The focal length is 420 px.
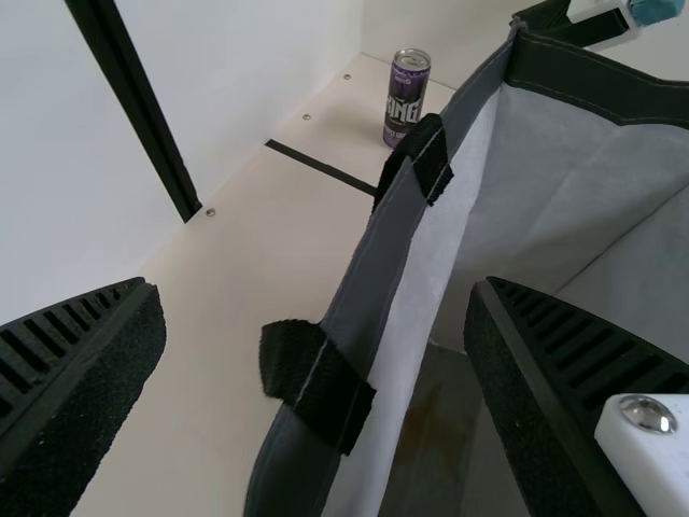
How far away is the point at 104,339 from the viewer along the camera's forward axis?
0.284ft

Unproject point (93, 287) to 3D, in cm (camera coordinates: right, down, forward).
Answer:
(-31.9, 4.5, 52.9)

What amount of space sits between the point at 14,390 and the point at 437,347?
50.2cm

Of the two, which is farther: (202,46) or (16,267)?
(202,46)

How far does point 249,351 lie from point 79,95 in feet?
1.092

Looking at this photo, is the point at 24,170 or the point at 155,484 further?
the point at 155,484

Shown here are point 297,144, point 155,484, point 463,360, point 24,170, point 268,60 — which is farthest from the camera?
point 297,144

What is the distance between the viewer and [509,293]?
10.4cm

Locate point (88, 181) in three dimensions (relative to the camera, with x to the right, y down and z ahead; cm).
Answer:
(-27.9, -7.7, 45.3)

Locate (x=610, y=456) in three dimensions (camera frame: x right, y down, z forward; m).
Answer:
(0.040, 0.031, 0.063)

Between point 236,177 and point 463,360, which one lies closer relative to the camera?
point 463,360

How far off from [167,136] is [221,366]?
29.3cm

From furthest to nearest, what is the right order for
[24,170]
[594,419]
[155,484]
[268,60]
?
[268,60] → [155,484] → [24,170] → [594,419]

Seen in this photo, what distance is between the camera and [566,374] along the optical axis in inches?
3.06

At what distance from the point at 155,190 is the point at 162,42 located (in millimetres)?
181

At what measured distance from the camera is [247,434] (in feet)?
1.567

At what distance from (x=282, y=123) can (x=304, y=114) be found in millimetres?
48

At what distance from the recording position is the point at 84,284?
1.688 ft

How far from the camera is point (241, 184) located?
66.7 cm

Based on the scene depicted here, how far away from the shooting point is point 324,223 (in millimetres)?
631

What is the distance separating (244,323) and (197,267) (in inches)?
4.43

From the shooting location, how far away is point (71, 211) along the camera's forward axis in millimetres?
452

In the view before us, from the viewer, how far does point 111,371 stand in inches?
3.43
